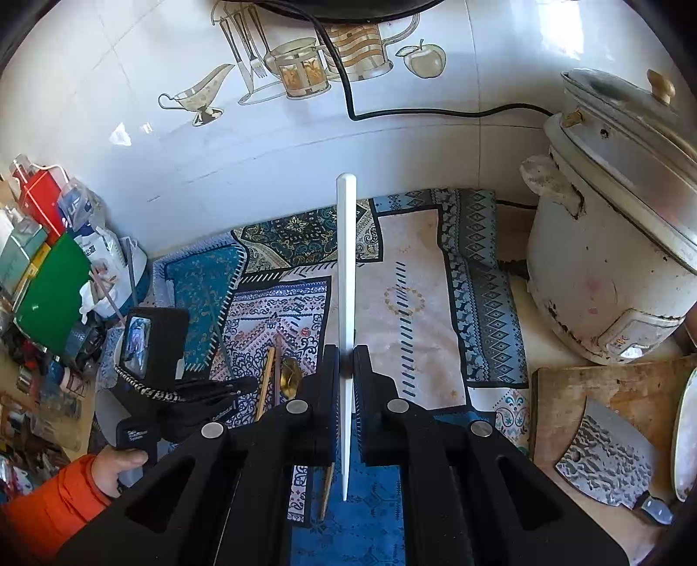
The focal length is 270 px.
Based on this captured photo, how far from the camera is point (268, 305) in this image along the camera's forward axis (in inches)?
15.27

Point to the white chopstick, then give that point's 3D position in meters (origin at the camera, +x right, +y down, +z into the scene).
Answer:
(346, 261), at (0.002, -0.010, 0.100)

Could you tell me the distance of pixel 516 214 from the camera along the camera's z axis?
0.313 metres

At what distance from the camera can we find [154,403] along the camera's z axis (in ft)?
0.452

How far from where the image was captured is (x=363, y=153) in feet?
1.028

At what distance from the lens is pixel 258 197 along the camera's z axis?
15.18 inches

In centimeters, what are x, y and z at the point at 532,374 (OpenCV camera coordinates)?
(21.2, 9.6, 23.0)

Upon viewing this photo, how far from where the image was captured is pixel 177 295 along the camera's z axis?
1.536ft

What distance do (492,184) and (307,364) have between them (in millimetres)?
344

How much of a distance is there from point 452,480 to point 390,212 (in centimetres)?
36.1

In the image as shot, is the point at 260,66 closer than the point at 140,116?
Yes

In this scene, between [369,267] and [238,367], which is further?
[369,267]

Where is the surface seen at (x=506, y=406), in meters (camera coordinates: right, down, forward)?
(0.170, 0.123, 0.219)

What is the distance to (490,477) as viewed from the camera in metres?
0.044

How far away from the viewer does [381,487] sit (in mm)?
210

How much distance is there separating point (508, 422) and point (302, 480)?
0.733ft

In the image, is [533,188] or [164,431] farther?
[533,188]

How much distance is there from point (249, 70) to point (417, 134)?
219 millimetres
